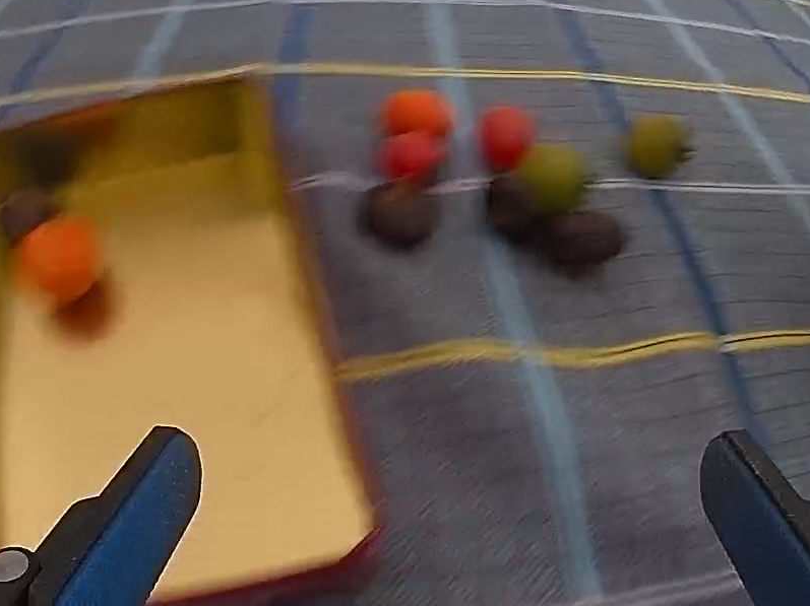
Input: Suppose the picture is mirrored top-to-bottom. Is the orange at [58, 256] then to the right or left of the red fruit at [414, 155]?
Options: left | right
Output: left
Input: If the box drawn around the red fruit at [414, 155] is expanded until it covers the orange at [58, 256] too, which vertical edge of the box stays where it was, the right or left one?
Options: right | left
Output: right
